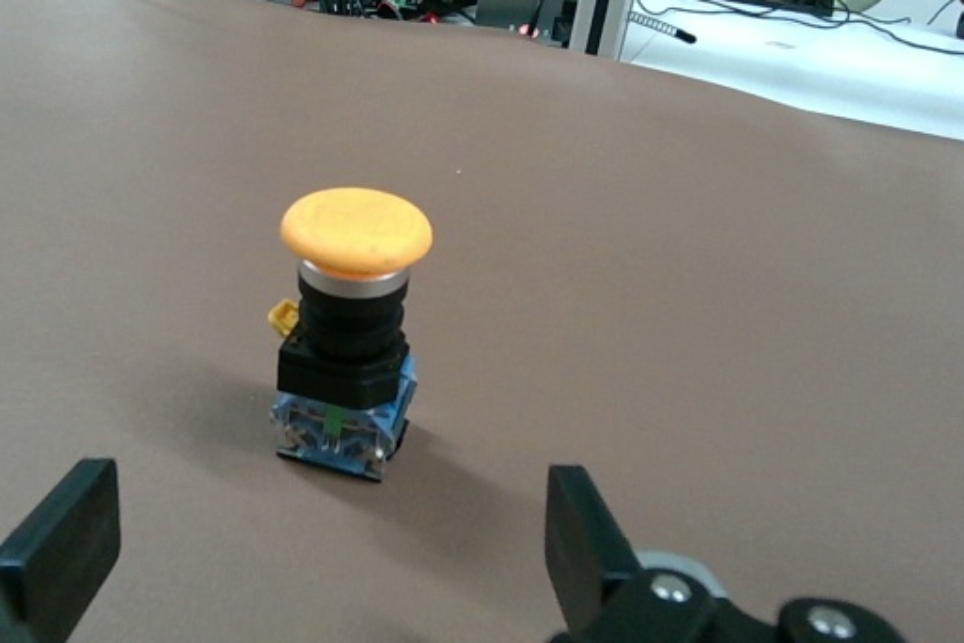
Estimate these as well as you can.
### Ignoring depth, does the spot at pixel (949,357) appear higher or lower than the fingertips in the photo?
Higher

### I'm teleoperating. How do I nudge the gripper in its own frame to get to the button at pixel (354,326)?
Right 0.4 cm; up 3.6 cm; forward 2.2 cm

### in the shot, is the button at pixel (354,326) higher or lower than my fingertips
Higher

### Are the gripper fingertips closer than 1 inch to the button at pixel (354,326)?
No

